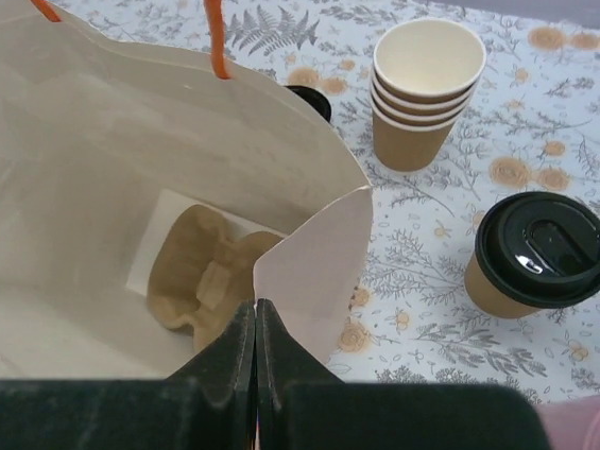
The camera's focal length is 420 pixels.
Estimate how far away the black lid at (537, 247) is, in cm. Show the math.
Physical span ≈ 8.5 cm
Endpoints: (537, 192), (537, 307)
Apparent span = 307 - 192 = 115 px
Depth = focal length × physical span / apparent span = 420 × 8.5 / 115 = 31.0 cm
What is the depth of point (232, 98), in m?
0.20
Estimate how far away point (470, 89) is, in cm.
33.2
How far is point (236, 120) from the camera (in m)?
0.21
